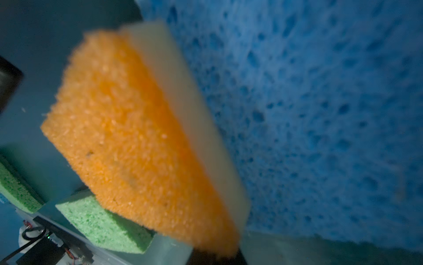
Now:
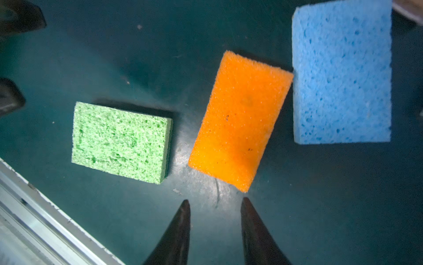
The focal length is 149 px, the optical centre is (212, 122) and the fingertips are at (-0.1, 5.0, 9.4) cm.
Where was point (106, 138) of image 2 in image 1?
[86, 226]
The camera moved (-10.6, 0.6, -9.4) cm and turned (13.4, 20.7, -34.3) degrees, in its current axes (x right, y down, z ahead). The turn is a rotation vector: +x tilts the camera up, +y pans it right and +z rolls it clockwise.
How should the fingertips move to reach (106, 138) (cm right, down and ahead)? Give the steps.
Same point in image 1: (86, 226)
Lens distortion: small
Corrected for the turn = (86, 226) rotated by (-13.4, -20.7, 34.3) degrees = (-232, 177)
Shift in x = -232 - 106 = -338 px
Pixels from centre = -232 - 212 = -444 px
Depth = (focal length * move right - pixels from centre * move ahead) / shift = (149 * (-10.6) - (-444) * (-9.4)) / (-338) = (-1579.4 - 4173.6) / (-338) = -5753 / (-338) = 17.0 cm
Right of the camera ≈ -12.2 cm
Down from the camera ≈ 1.7 cm
Offset = (right, down, depth) - fingertips = (-12.2, 1.7, 17.0) - (-0.1, 5.0, 9.4) = (-12.1, -3.3, 7.6) cm
If I closed now, would that point be between the fingertips? no
